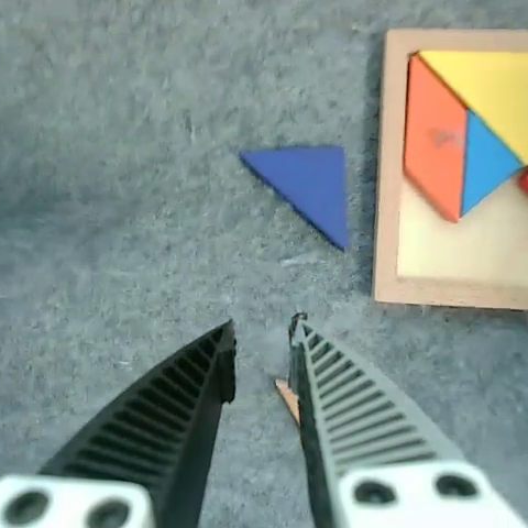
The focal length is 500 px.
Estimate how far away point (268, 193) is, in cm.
23.5
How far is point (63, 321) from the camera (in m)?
0.243
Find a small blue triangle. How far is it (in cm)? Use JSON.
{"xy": [492, 164], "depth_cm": 21.7}
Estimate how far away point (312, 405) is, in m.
0.095
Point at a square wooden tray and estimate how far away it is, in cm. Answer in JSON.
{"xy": [507, 257], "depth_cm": 22.4}
